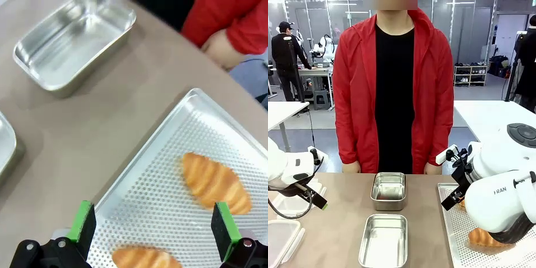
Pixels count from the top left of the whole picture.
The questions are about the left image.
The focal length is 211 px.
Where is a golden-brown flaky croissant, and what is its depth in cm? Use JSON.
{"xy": [216, 183], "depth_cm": 29.0}
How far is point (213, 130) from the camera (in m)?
0.355
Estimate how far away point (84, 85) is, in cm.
32.2
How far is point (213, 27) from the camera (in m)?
0.398
